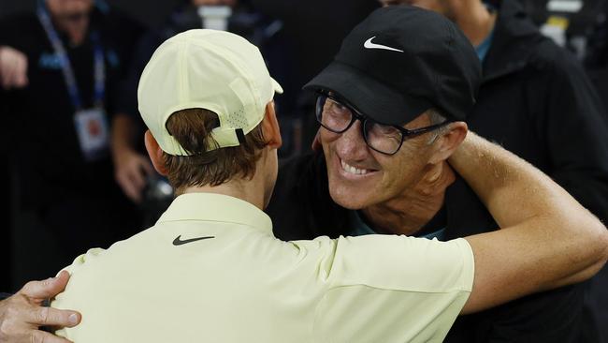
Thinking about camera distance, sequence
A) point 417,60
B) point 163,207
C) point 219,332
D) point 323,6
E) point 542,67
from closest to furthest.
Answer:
1. point 219,332
2. point 417,60
3. point 542,67
4. point 163,207
5. point 323,6

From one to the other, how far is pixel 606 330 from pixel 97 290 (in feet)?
7.73

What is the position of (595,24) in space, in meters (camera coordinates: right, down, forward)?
(1.14, -0.57, 7.01)

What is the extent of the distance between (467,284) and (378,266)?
0.54 feet

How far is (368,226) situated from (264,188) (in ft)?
2.40

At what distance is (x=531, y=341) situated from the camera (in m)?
3.02

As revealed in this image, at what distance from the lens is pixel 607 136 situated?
14.6 ft

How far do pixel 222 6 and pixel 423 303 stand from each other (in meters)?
4.28

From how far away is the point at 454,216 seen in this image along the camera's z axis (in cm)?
334

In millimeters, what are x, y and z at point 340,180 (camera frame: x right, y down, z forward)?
(67, 17, 3348)

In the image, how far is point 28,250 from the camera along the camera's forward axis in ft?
28.0

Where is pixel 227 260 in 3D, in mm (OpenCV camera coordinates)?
(-110, 129, 2598)

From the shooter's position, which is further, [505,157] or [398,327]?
[505,157]

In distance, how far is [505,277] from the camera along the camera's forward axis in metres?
2.84

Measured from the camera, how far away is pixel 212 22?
265 inches

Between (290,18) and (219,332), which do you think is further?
(290,18)

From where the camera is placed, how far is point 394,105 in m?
3.13

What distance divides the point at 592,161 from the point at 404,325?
1.74 meters

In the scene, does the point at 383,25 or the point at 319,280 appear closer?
the point at 319,280

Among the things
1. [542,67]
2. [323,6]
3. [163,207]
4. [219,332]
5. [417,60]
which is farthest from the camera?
[323,6]

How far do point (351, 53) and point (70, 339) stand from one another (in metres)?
0.84

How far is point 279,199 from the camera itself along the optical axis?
3.55m

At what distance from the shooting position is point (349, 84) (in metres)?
3.15
